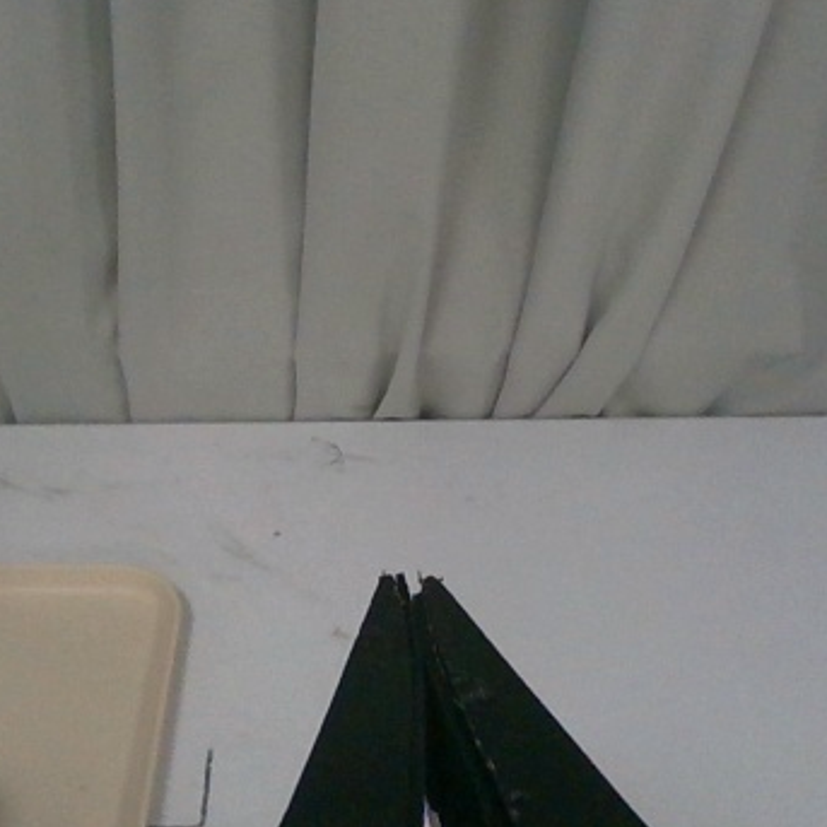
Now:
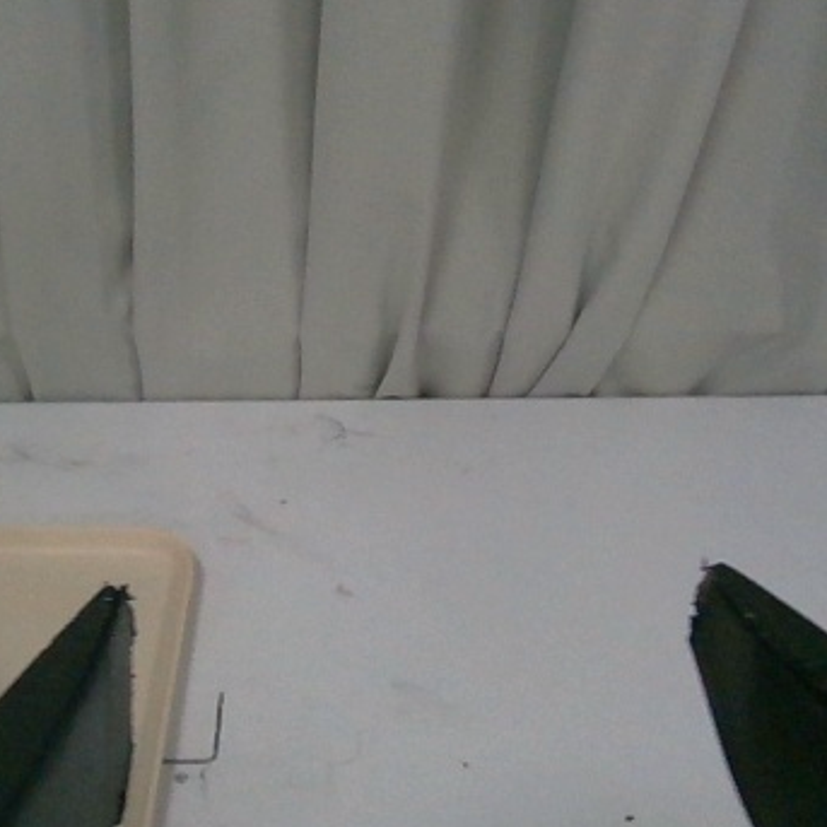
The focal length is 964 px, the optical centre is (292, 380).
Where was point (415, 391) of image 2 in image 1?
[416, 412]
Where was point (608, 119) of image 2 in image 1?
[622, 129]
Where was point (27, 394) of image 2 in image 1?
[9, 416]
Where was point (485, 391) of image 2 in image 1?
[489, 412]
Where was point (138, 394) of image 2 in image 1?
[125, 415]
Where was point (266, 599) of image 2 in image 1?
[258, 642]
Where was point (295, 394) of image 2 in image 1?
[289, 415]
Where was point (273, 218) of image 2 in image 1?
[266, 233]
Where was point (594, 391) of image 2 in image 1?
[603, 412]
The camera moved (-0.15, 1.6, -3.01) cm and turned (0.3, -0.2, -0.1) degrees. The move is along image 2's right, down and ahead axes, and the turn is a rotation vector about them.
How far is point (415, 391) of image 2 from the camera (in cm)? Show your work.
Same point in image 1: (416, 412)
Lens distortion: small
Corrected for the turn = (416, 412) rotated by (-0.3, 0.2, 0.1) degrees = (419, 417)
Disparity in y = 417 − 391 = 26 px
Pixels from centre = 417 − 380 = 37 px
Depth = (focal length × move down − pixels from centre × move ahead) / disparity = (964 × 1.6 − 37 × (-3.01)) / 26 = (1542.4 − (-111.37)) / 26 = 1653.77 / 26 = 63.6 cm
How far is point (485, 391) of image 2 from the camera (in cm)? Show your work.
Same point in image 1: (489, 412)
Lens distortion: small
Corrected for the turn = (489, 412) rotated by (-0.3, 0.2, 0.1) degrees = (492, 417)
Disparity in y = 417 − 391 = 26 px
Pixels from centre = 417 − 380 = 37 px
Depth = (focal length × move down − pixels from centre × move ahead) / disparity = (964 × 1.6 − 37 × (-3.01)) / 26 = (1542.4 − (-111.37)) / 26 = 1653.77 / 26 = 63.6 cm
